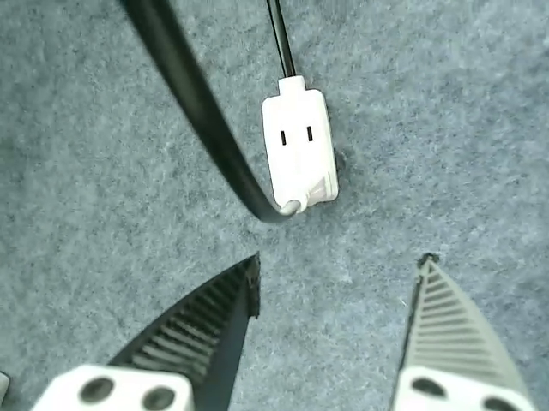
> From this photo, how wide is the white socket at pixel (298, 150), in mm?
I'd estimate 29 mm.
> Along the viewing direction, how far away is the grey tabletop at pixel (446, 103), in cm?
About 17.7 cm.
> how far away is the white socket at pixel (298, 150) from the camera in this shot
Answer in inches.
That's 6.8 in.
